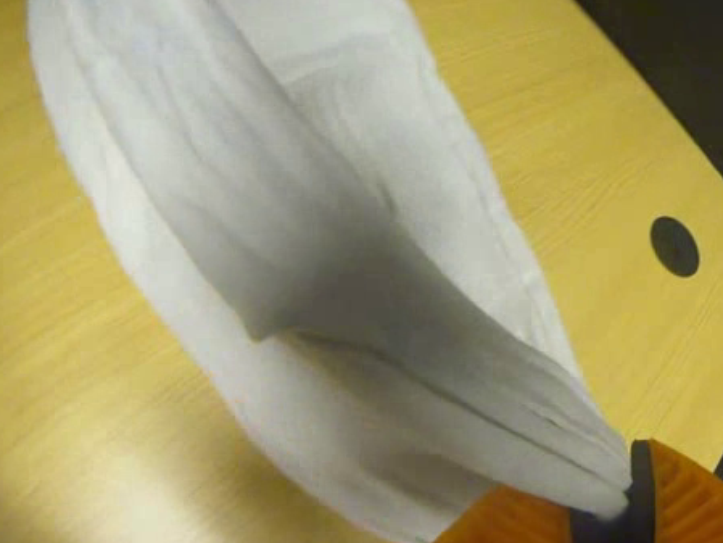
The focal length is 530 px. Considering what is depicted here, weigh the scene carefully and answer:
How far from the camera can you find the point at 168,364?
8.23 inches

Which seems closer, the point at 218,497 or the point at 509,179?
the point at 218,497

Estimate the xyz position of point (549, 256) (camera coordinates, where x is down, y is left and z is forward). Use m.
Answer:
(-0.010, -0.121, 0.315)

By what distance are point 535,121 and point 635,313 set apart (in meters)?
0.179

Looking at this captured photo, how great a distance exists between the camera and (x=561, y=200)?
335 mm

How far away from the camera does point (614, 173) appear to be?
0.359 m

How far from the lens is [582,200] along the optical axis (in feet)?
1.119

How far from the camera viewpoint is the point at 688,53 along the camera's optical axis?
31.0 cm

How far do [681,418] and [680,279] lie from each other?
0.126m

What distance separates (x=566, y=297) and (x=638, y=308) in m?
0.065

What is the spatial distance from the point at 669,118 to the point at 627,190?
0.424ft

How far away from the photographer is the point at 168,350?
0.210 meters

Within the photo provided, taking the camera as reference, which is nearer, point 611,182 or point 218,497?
point 218,497

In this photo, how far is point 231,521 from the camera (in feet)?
0.609

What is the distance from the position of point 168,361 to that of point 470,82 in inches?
11.41

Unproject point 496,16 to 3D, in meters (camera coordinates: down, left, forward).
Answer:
(-0.246, -0.098, 0.384)

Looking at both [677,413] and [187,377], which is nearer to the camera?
[187,377]

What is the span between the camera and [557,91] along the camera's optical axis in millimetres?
375

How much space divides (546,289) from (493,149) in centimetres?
11.8

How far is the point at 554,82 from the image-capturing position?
37.7cm

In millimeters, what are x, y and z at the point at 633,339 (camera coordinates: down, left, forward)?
(55, -178, 308)
